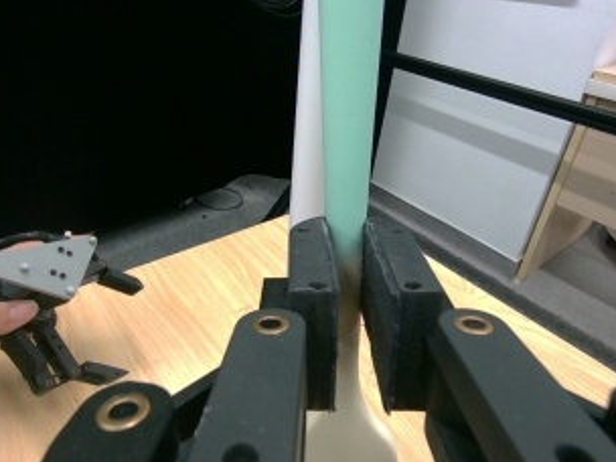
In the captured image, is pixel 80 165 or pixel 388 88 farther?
pixel 388 88

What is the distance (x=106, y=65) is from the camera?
1.342 m

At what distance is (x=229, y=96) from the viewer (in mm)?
1671

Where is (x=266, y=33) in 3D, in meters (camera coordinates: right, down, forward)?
(-0.156, -0.743, 1.644)

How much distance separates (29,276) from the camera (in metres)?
0.315

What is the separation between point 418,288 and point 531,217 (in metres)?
1.603

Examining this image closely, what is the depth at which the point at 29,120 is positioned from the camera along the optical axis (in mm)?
1277

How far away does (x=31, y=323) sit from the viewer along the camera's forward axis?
349 mm

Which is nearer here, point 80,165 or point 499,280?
point 80,165

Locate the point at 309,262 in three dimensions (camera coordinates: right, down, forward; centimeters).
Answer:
(0.0, 0.6, 8.3)

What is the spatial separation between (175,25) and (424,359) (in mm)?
1573

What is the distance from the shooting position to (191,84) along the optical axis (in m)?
1.547

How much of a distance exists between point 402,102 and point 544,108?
2.603 feet

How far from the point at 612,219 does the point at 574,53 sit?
1.649 feet

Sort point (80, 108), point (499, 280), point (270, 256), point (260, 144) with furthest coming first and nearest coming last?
point (260, 144) → point (499, 280) → point (80, 108) → point (270, 256)

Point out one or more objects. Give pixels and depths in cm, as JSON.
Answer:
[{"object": "green spatula", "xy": [349, 106], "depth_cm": 8.4}]

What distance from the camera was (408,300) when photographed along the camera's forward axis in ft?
0.246

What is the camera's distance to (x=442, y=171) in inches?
68.12
